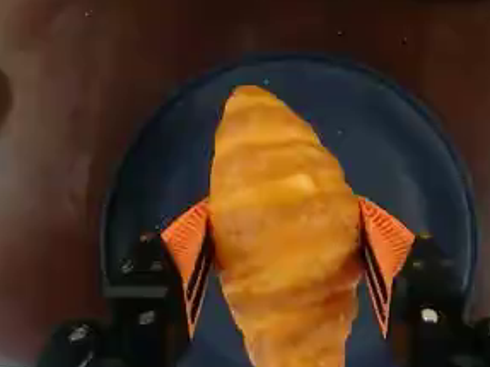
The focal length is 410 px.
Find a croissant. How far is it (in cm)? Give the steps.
Pixel: (282, 202)
Edges: (215, 251), (355, 251)
Span in pixels = 355 - 215 = 140 px
Real span: about 5.5 cm
Distance = focal length * real span / span in pixels = 410 * 5.5 / 140 = 16.1 cm
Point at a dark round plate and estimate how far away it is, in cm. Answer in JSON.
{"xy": [400, 163], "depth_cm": 29.7}
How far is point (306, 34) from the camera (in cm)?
30.3
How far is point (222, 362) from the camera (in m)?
0.28
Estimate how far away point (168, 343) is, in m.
0.12
